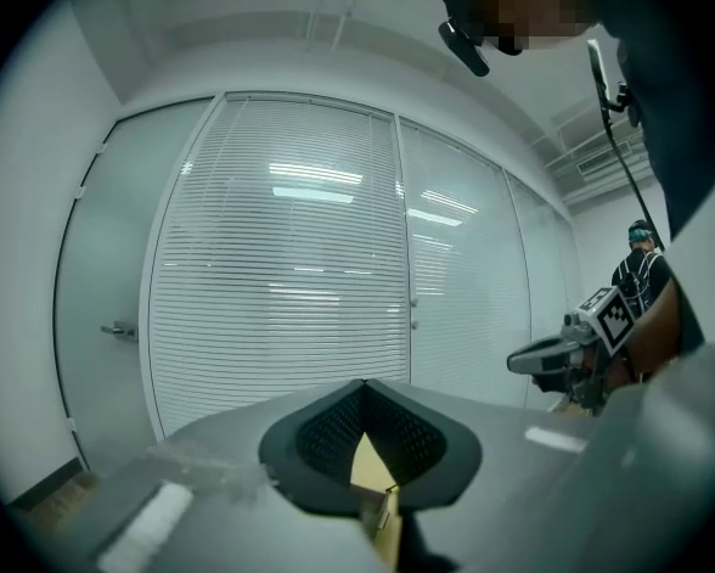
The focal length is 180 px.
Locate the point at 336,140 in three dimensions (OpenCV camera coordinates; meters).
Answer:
(-0.110, -0.768, 0.809)

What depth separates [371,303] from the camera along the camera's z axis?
0.77 meters

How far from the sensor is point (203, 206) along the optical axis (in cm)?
59.5

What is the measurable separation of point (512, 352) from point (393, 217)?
1.24 m

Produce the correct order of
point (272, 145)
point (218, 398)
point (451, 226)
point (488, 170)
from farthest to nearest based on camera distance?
point (488, 170) > point (451, 226) > point (272, 145) > point (218, 398)

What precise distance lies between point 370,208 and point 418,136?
744mm

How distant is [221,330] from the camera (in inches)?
22.95

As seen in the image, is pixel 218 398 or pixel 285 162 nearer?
pixel 218 398

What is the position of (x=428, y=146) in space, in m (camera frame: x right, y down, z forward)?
(0.476, -0.931, 1.002)

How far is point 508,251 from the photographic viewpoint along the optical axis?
3.692 feet

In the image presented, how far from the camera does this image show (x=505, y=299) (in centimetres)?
105.4

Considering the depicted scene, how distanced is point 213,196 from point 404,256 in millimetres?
894

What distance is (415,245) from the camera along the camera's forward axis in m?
0.87

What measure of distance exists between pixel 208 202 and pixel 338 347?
0.81 meters

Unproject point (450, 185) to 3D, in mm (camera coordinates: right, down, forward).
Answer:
(592, -640, 1008)

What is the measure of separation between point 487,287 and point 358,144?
3.692 ft

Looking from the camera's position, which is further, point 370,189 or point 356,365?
point 370,189

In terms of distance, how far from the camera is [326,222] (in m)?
0.75

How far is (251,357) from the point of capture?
0.60m

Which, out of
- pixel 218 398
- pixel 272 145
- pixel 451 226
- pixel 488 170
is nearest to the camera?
pixel 218 398

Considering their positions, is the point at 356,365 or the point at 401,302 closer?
the point at 356,365

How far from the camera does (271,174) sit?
0.70 meters

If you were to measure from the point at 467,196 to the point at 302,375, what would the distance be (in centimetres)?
139.1
